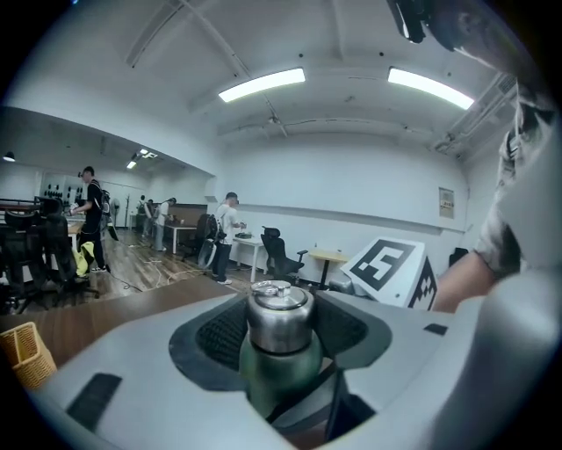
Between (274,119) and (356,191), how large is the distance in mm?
2022

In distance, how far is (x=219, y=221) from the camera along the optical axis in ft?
7.097

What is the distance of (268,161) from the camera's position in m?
2.871

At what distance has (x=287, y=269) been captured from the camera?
2.167 m

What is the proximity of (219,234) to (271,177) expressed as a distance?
163.6cm

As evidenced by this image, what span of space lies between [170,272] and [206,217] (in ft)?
5.216

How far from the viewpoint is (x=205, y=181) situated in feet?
11.798

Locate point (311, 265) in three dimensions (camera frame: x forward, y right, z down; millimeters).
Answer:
(2602, 613, 805)

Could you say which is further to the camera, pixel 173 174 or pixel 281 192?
pixel 173 174

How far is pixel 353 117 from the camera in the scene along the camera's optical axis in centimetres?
185.4

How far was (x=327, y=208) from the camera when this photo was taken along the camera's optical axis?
2454 mm

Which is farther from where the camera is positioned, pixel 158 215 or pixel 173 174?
pixel 173 174

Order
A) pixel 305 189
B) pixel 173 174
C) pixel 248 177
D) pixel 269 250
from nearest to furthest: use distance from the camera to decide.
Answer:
pixel 269 250, pixel 305 189, pixel 248 177, pixel 173 174

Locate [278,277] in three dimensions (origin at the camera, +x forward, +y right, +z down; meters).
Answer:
(2.182, -0.039, 0.871)

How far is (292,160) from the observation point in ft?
8.814

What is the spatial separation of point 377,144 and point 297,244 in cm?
269.7

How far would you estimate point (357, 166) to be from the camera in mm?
2269

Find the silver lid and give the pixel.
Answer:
(278, 314)
